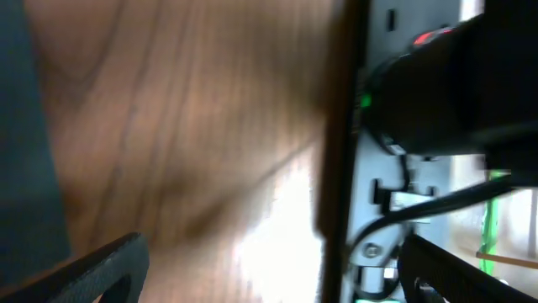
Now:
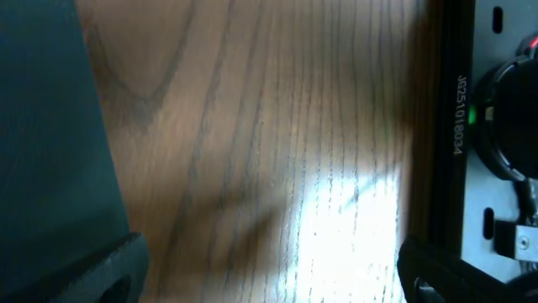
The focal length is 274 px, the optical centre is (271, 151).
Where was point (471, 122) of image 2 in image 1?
[365, 106]
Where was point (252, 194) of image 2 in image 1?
[178, 167]
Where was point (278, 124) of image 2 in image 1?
[203, 106]
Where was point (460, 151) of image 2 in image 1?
[355, 131]
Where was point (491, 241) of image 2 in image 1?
[375, 205]
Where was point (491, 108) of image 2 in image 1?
[378, 95]
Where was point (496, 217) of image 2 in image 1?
[383, 186]
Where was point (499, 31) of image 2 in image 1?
[392, 29]
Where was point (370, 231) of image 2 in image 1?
[285, 201]
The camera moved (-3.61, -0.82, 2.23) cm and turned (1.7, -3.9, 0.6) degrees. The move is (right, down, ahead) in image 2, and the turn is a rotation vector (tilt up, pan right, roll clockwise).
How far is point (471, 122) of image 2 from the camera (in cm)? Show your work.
Same point in image 1: (365, 106)
Lens distortion: small
Without the rotation = (365, 106) rotated by (-1.7, 3.9, -0.6) degrees = (385, 112)
Disparity in x = 385 - 471 = -86 px
Pixels from centre = 385 - 271 = 114 px
Depth = (focal length * move right - pixels from centre * move ahead) / disparity = (274 * (-3.61) - 114 * 2.23) / (-86) = (-989.14 - 254.22) / (-86) = -1243.36 / (-86) = 14.5 cm
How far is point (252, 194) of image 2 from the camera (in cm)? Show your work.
Same point in image 1: (178, 167)
Lens distortion: small
Without the rotation = (178, 167) rotated by (-1.7, 3.9, -0.6) degrees = (198, 176)
Disparity in x = 198 - 252 = -54 px
Pixels from centre = 198 - 271 = -73 px
Depth = (focal length * move right - pixels from centre * move ahead) / disparity = (274 * (-3.61) - (-73) * 2.23) / (-54) = (-989.14 - (-162.79)) / (-54) = -826.35 / (-54) = 15.3 cm
